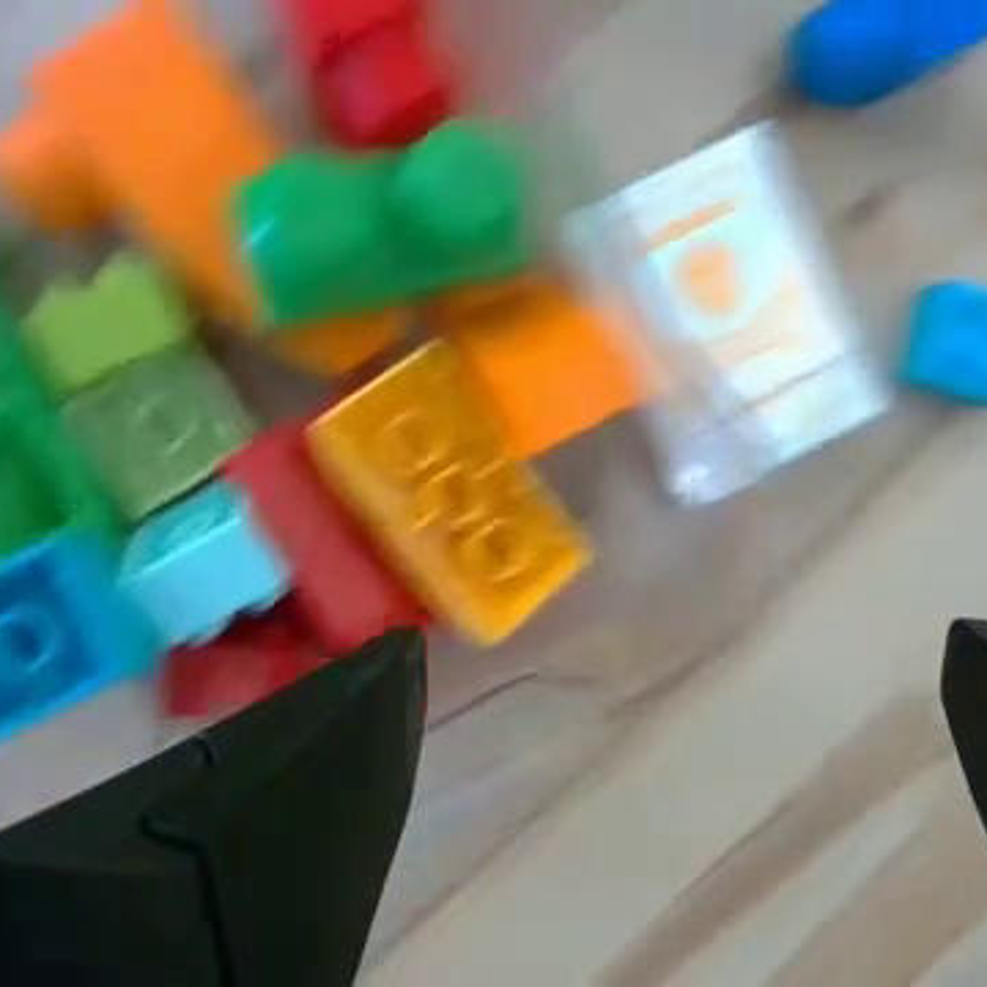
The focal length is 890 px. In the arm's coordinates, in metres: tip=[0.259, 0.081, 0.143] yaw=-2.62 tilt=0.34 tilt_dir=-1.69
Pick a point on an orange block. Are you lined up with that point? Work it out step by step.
Orange block: at (538, 346)
Going straight down, the gripper lands at: (563, 548)
Gap right in the picture ≈ -0.005 m
Gap up in the picture ≈ 0.047 m
Picture right, in the arm's axes = (cos(yaw), sin(yaw)) = (cos(-2.62), sin(-2.62)) = (-0.867, -0.498)
Picture up, in the arm's axes = (-sin(yaw), cos(yaw)) = (0.498, -0.867)
Move = gap right × picture right + gap up × picture up = -0.005 × (-0.867, -0.498) + 0.047 × (0.498, -0.867) = (0.028, -0.038) m
Target = tip + move = (0.259, 0.081) + (0.028, -0.038) = (0.287, 0.043) m
Distance to move = √(0.028² + (-0.038)²) = 0.047 m
Lined up (within 0.02 m)? 0.047 ≥ 0.02, so no
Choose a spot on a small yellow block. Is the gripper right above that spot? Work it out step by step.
Small yellow block: at (472, 525)
Going straight down, the gripper lands at: (563, 548)
Gap right in the picture ≈ -0.022 m
Gap up in the picture ≈ 0.007 m
Picture right, in the arm's axes = (cos(yaw), sin(yaw)) = (cos(-2.62), sin(-2.62)) = (-0.867, -0.498)
Picture up, in the arm's axes = (-sin(yaw), cos(yaw)) = (0.498, -0.867)
Move = gap right × picture right + gap up × picture up = -0.022 × (-0.867, -0.498) + 0.007 × (0.498, -0.867) = (0.023, 0.005) m
Target = tip + move = (0.259, 0.081) + (0.023, 0.005) = (0.282, 0.086) m
Distance to move = √(0.023² + 0.005²) = 0.024 m
Lined up (within 0.02 m)? 0.024 ≥ 0.02, so no
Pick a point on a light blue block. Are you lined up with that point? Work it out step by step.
Light blue block: at (204, 571)
Going straight down, the gripper lands at: (563, 548)
Gap right in the picture ≈ -0.082 m
Gap up in the picture ≈ -0.004 m
Picture right, in the arm's axes = (cos(yaw), sin(yaw)) = (cos(-2.62), sin(-2.62)) = (-0.867, -0.498)
Picture up, in the arm's axes = (-sin(yaw), cos(yaw)) = (0.498, -0.867)
Move = gap right × picture right + gap up × picture up = -0.082 × (-0.867, -0.498) + (-0.004) × (0.498, -0.867) = (0.069, 0.044) m
Target = tip + move = (0.259, 0.081) + (0.069, 0.044) = (0.328, 0.125) m
Distance to move = √(0.069² + 0.044²) = 0.082 m
Lined up (within 0.02 m)? 0.082 ≥ 0.02, so no
